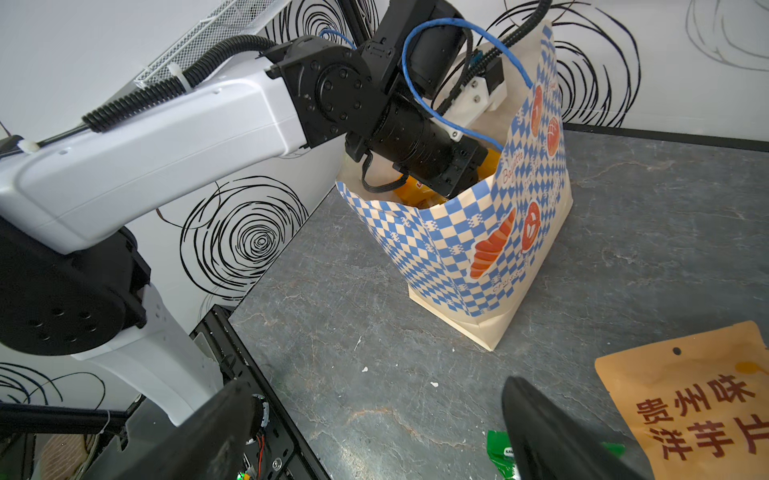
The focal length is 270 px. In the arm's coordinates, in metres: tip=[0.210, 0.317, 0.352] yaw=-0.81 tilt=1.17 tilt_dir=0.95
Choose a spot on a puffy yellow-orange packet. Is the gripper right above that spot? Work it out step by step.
Puffy yellow-orange packet: pixel (687, 387)
Where the gripper would land: (478, 441)
Offset right in the picture ≈ 0.211 m
Offset up in the picture ≈ 0.033 m
Picture right, in the arm's axes = (cos(yaw), sin(yaw)) = (cos(-0.81), sin(-0.81)) = (0.689, -0.724)
Picture up, in the arm's axes = (-sin(yaw), cos(yaw)) = (0.724, 0.689)
Move = offset right × picture right + offset up × picture up = 0.211 × (0.689, -0.724) + 0.033 × (0.724, 0.689) = (0.169, -0.130) m
Target = tip + move = (0.210, 0.317) + (0.169, -0.130) = (0.379, 0.187) m
Length of the move = √(0.169² + (-0.130)²) = 0.213 m
Lined up (within 0.02 m)? 0.213 ≥ 0.02, so no
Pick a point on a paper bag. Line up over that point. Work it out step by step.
Paper bag: pixel (468, 249)
Where the gripper would land: (478, 441)
Offset right in the picture ≈ 0.044 m (measured in the arm's xy plane; from this camera angle, the point appears left of the landing spot)
Offset up in the picture ≈ 0.124 m
Picture right, in the arm's axes = (cos(yaw), sin(yaw)) = (cos(-0.81), sin(-0.81)) = (0.689, -0.724)
Picture up, in the arm's axes = (-sin(yaw), cos(yaw)) = (0.724, 0.689)
Move = offset right × picture right + offset up × picture up = 0.044 × (0.689, -0.724) + 0.124 × (0.724, 0.689) = (0.120, 0.054) m
Target = tip + move = (0.210, 0.317) + (0.120, 0.054) = (0.330, 0.371) m
Length of the move = √(0.120² + 0.054²) = 0.132 m
Already lined up (within 0.02 m)? 0.132 ≥ 0.02, so no
